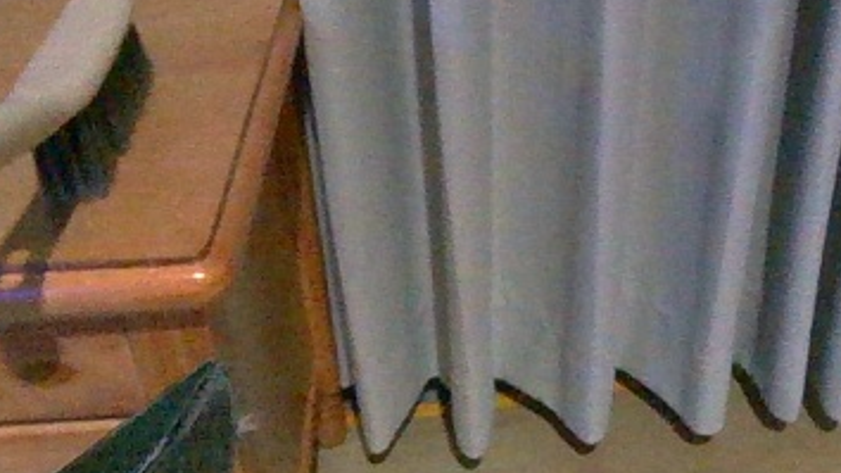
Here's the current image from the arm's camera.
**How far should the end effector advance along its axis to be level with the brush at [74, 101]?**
about 347 millimetres

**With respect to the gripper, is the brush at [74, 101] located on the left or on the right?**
left

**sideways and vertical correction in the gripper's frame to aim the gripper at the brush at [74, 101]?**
left 238 millimetres, down 127 millimetres

